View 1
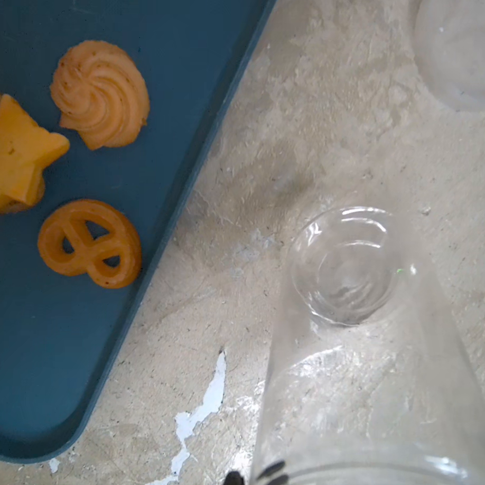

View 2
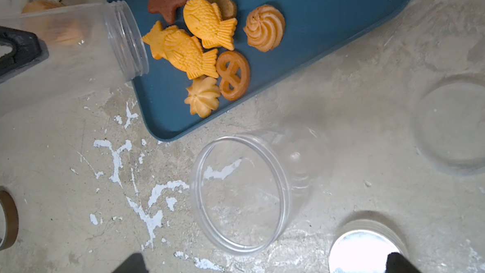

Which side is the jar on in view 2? Left
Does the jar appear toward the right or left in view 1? Right
